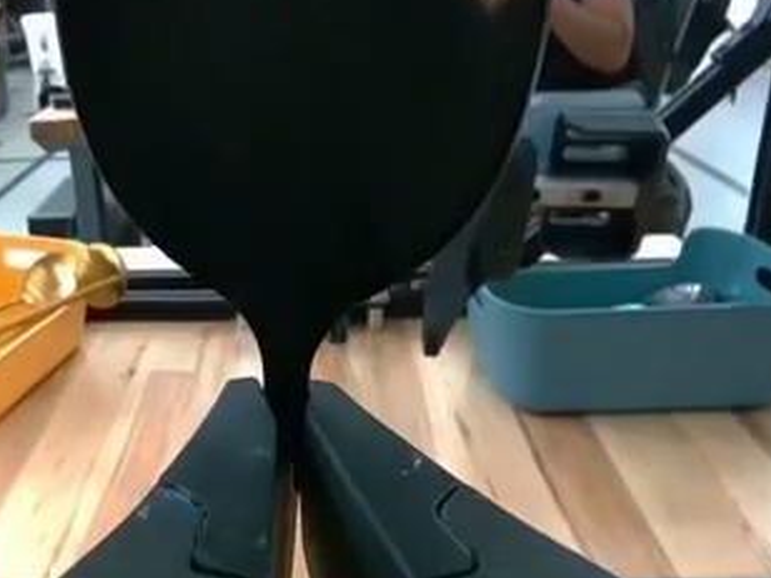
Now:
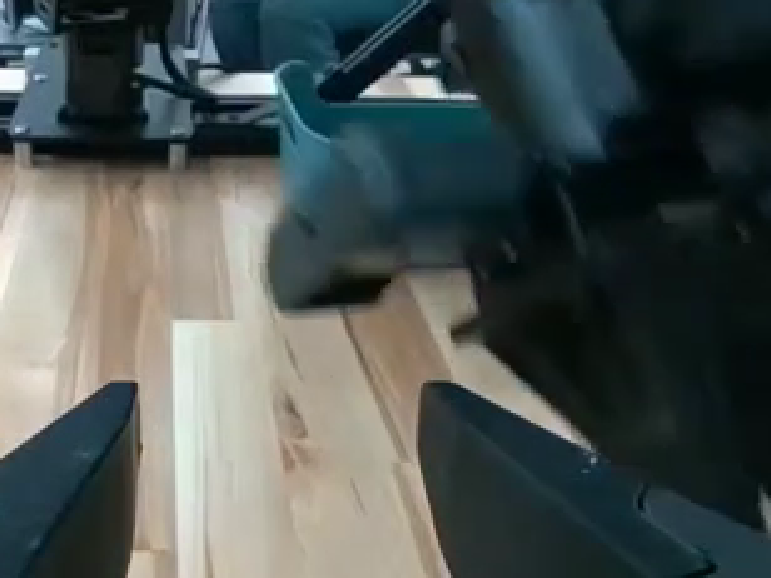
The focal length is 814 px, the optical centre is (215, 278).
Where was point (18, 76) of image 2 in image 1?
hidden
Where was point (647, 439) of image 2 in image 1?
moved
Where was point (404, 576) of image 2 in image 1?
out of view
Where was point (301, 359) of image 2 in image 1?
[501, 493]
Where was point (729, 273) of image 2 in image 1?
moved
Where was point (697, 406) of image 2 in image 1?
moved
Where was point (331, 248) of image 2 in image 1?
moved
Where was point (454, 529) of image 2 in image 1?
on the gripper
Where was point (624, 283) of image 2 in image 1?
moved
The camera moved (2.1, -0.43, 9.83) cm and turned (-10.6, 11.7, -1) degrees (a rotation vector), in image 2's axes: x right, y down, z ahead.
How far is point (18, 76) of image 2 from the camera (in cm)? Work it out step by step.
Same point in image 1: hidden, so can't triangulate
Depth by eye ≈ 67.2 cm
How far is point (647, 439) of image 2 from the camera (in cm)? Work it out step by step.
Same point in image 1: it moved, so can't triangulate
Depth by eye ≈ 16.7 cm
